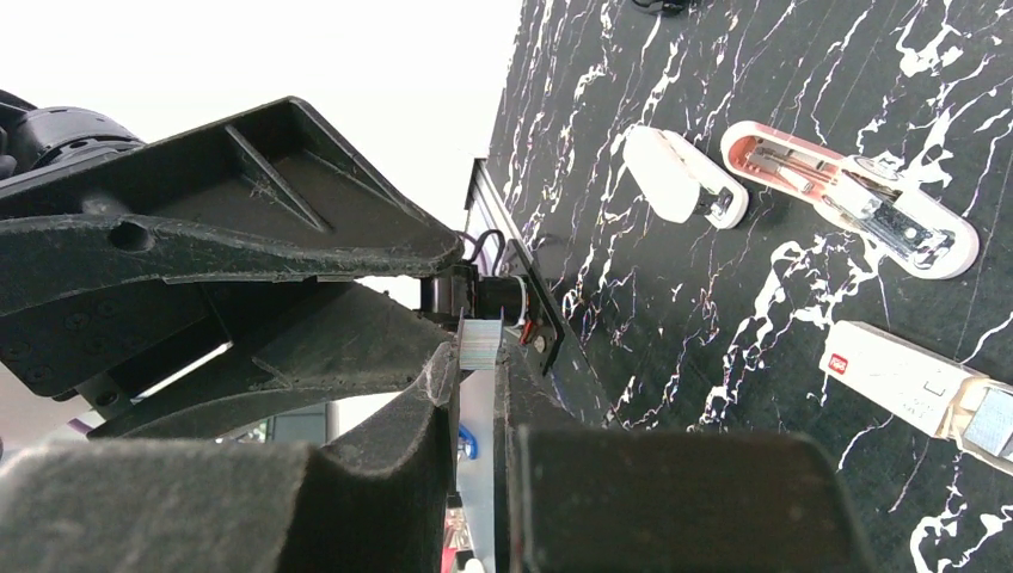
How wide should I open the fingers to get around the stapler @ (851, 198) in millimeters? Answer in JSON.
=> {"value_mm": 34}
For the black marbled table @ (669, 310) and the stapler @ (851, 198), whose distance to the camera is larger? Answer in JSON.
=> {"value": "black marbled table"}
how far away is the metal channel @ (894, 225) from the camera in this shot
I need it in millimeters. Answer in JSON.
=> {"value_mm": 230}
